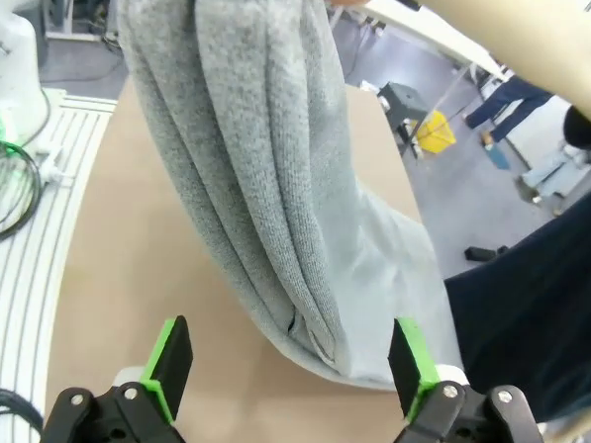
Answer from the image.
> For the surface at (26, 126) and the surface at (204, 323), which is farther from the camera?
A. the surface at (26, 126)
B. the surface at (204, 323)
A. the surface at (26, 126)
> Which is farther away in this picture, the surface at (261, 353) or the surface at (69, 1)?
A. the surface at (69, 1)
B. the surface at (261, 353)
A. the surface at (69, 1)
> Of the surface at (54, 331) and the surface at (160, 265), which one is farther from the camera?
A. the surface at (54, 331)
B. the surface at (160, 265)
B. the surface at (160, 265)
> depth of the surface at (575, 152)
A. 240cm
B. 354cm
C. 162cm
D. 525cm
A. 240cm
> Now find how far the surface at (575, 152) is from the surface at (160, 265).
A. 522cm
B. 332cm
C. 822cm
B. 332cm
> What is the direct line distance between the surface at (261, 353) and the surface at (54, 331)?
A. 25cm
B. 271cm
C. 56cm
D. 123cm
A. 25cm
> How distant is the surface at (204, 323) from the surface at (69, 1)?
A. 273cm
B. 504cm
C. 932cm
A. 273cm
